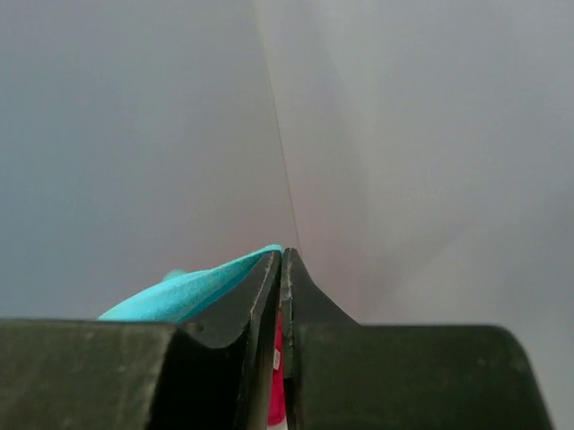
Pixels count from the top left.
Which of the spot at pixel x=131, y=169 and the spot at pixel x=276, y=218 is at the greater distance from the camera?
the spot at pixel x=276, y=218

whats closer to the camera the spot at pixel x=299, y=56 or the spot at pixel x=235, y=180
the spot at pixel x=299, y=56

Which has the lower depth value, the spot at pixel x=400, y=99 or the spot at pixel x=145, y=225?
the spot at pixel x=400, y=99

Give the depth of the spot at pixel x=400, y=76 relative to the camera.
0.349 metres

